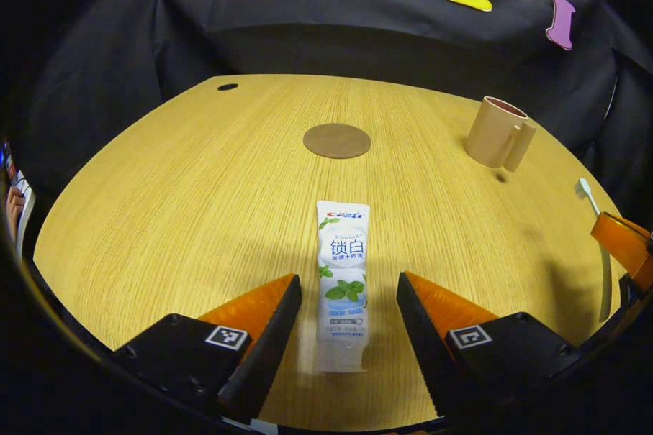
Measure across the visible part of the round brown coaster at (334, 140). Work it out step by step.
Real size: about 9.0 cm
Edge pixels: (303, 140), (370, 140)
Size in the image = 370 - 303 = 67 px
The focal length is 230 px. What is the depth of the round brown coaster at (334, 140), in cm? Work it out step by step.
Distance = focal length * real size / size in the image = 230 * 9.0 / 67 = 30.9 cm
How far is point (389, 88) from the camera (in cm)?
52.8
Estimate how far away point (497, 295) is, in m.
0.148
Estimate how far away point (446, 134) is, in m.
0.363
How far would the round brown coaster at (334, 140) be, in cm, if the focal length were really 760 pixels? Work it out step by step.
Distance = focal length * real size / size in the image = 760 * 9.0 / 67 = 102.1 cm
